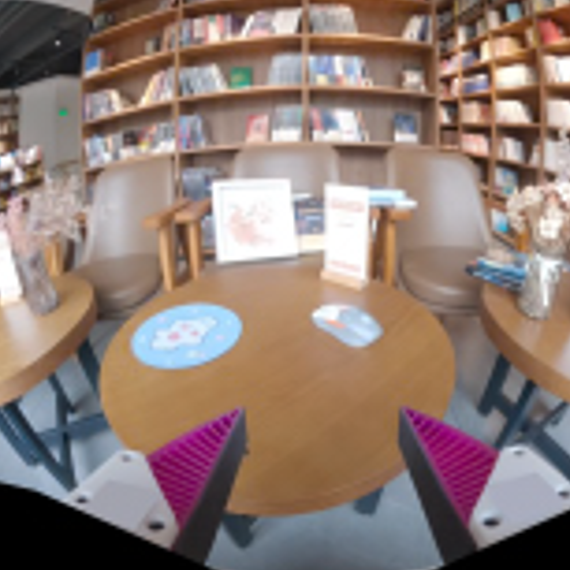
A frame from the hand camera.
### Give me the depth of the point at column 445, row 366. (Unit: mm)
Around 439 millimetres.

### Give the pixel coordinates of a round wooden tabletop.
column 281, row 434

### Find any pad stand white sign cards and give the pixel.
column 348, row 232

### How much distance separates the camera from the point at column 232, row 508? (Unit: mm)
Around 276 millimetres.

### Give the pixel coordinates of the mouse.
column 348, row 325

